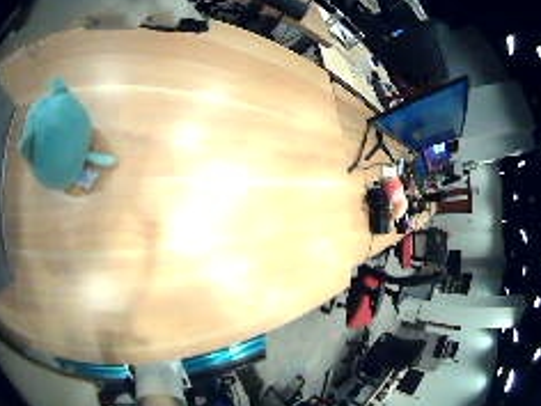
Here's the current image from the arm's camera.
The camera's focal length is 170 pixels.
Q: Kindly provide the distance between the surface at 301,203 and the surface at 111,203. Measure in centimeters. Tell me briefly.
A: It's about 36.8 centimetres.
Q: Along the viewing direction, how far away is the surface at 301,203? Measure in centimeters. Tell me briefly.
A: Somewhere near 39.4 centimetres.
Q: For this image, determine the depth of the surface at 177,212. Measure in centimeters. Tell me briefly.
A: About 24.9 centimetres.
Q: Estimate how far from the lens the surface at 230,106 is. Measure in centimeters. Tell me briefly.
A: Its depth is about 30.3 centimetres.
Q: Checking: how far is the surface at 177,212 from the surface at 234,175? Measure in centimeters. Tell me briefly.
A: About 11.9 centimetres apart.
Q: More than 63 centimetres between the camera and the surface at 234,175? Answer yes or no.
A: No
